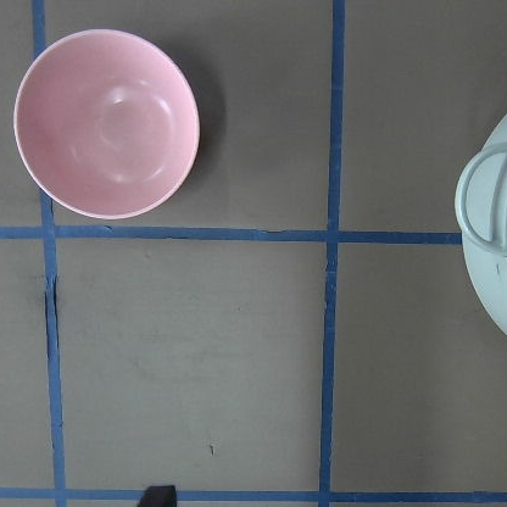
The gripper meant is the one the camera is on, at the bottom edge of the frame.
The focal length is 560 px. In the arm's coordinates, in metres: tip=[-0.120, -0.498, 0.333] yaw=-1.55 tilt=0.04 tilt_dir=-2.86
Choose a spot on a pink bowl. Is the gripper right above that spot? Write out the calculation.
Pink bowl: pixel (105, 109)
Where the gripper would land: (312, 305)
Gap right in the picture ~ -0.166 m
Gap up in the picture ~ 0.165 m
Picture right, in the arm's axes = (cos(yaw), sin(yaw)) = (cos(-1.55), sin(-1.55)) = (0.021, -1.000)
Picture up, in the arm's axes = (-sin(yaw), cos(yaw)) = (1.000, 0.021)
Move = gap right * picture right + gap up * picture up = -0.166 * (0.021, -1.000) + 0.165 * (1.000, 0.021) = (0.162, 0.169) m
Target = tip + move = (-0.120, -0.498) + (0.162, 0.169) = (0.042, -0.329) m
Distance to move = sqrt(0.162**2 + 0.169**2) = 0.234 m
Lined up (within 0.02 m)? 0.234 >= 0.02, so no
